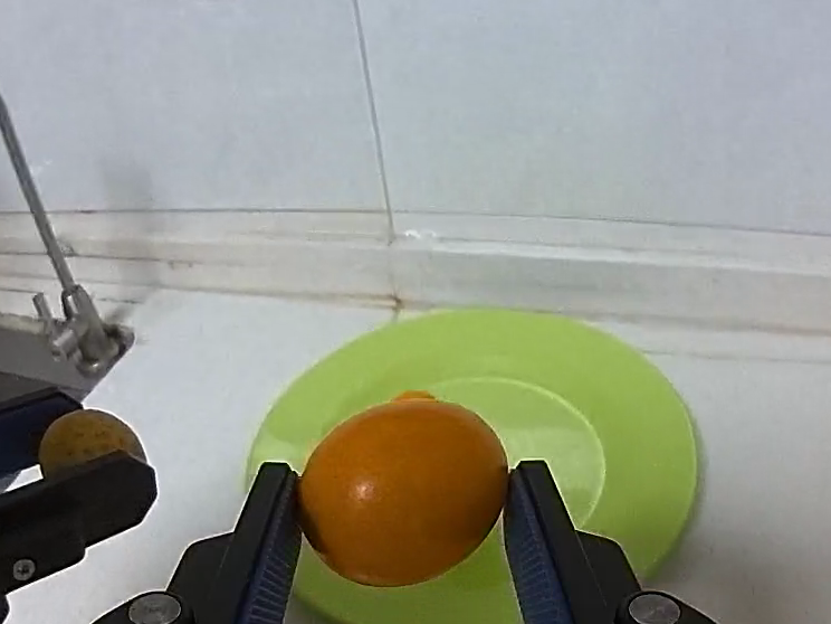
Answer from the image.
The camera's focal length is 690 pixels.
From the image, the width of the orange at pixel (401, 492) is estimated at 0.038 meters.
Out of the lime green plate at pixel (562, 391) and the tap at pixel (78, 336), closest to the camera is the lime green plate.
